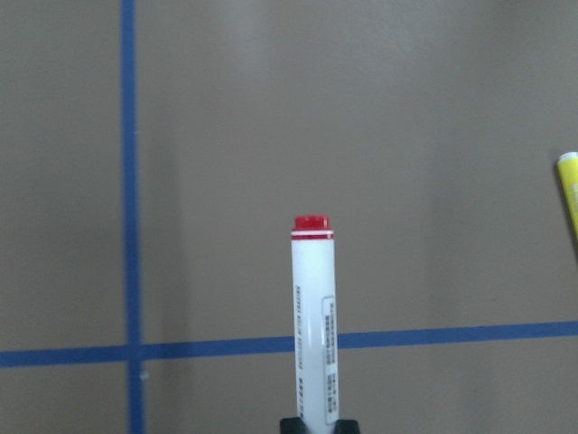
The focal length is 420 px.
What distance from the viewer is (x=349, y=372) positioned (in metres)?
0.287

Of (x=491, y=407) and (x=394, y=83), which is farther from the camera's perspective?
(x=394, y=83)

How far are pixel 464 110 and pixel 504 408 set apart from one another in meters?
0.222

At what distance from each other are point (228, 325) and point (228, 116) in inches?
5.95

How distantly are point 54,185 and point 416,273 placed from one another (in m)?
0.263

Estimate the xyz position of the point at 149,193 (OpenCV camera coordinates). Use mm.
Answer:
(-99, -18, 297)

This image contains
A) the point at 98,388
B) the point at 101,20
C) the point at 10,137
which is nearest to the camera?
the point at 98,388

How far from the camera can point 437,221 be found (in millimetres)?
312

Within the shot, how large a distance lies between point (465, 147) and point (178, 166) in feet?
0.717

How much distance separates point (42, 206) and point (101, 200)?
39 millimetres

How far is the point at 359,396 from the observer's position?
0.284 m

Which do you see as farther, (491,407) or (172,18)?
(172,18)

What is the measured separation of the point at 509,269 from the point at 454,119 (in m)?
0.122

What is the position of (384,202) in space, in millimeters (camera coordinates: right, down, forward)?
(71, -12, 311)

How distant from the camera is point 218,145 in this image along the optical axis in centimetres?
30.8

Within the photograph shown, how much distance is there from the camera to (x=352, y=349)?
0.290 m

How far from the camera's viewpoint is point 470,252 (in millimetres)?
310

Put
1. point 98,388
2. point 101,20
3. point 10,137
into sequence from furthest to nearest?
1. point 101,20
2. point 10,137
3. point 98,388

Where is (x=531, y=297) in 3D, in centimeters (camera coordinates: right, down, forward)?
(17.8, 5.8, 30.8)

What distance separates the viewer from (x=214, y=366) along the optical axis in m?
0.280

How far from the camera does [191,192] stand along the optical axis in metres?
0.299

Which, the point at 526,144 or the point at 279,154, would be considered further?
the point at 526,144

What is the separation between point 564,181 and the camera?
1.070 ft
